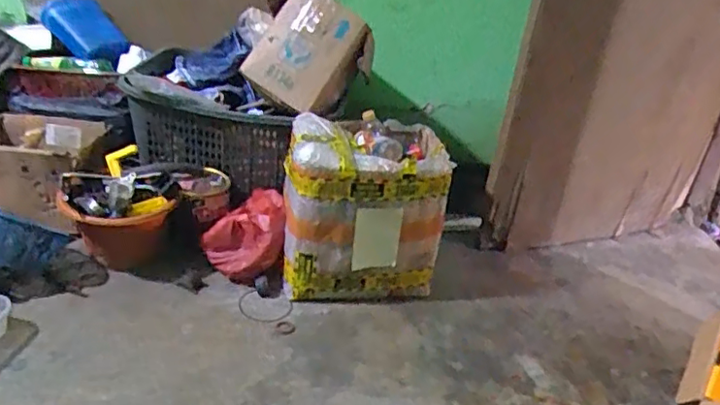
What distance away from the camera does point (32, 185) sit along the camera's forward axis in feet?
4.11

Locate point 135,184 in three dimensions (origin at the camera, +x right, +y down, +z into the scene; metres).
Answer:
(-0.485, -0.039, 1.293)

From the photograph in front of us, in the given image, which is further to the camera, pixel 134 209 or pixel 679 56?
pixel 679 56

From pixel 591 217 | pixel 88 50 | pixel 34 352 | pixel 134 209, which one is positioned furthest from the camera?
pixel 591 217

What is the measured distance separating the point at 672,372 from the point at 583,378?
0.704 ft

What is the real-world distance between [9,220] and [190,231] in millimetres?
345

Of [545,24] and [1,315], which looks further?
[545,24]

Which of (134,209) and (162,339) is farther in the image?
(134,209)

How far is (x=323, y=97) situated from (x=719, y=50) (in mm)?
1010

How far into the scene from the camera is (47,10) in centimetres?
136.5

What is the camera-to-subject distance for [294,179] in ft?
3.81

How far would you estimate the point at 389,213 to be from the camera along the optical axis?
120.4 cm

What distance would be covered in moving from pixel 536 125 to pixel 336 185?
0.56 metres

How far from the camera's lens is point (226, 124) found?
133.2 cm

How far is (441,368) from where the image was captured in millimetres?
1168

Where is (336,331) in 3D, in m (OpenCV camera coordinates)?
(-0.048, 0.261, 1.205)

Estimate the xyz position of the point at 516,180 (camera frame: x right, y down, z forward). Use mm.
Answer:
(390, -54, 1491)

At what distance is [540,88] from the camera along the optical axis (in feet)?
4.55

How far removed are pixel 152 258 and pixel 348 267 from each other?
0.43 m

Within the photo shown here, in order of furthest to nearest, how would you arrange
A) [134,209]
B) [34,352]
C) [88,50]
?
1. [88,50]
2. [134,209]
3. [34,352]

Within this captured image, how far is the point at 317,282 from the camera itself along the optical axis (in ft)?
4.09

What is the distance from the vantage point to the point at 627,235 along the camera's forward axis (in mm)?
1704

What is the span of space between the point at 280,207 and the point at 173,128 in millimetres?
315
